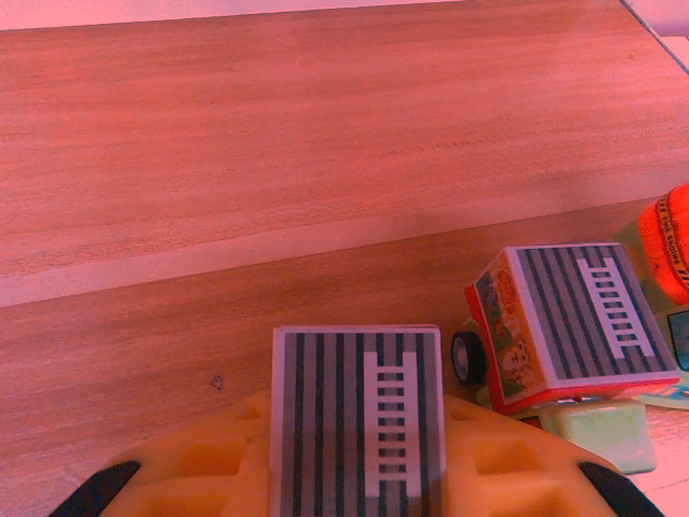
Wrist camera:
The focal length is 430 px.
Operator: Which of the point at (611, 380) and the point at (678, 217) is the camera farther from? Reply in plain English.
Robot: The point at (678, 217) is the more distant one.
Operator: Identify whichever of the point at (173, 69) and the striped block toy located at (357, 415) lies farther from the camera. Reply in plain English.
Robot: I think the point at (173, 69).
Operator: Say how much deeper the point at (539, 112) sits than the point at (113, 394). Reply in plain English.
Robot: I'd say 60 mm.
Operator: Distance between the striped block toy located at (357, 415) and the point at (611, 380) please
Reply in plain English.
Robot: About 47 mm apart.
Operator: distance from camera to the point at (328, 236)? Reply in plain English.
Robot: It's roughly 127 mm from the lens.
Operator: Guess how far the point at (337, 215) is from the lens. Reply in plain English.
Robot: Close to 131 mm.
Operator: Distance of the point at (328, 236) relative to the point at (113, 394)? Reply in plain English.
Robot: Looks like 69 mm.
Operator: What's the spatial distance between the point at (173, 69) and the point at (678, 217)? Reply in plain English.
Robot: Approximately 163 mm.
